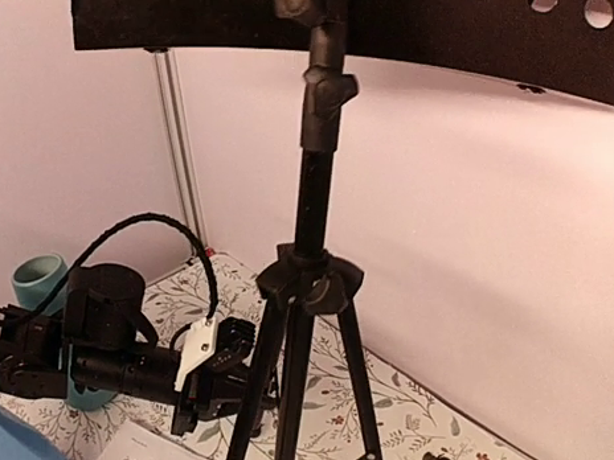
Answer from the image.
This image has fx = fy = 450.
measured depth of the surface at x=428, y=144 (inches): 17.2
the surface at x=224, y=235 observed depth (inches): 33.3
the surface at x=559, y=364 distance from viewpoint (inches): 15.7
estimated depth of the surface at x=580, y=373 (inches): 15.0
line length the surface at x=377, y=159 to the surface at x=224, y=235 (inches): 17.0
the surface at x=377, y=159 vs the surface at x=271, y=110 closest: surface at x=377, y=159
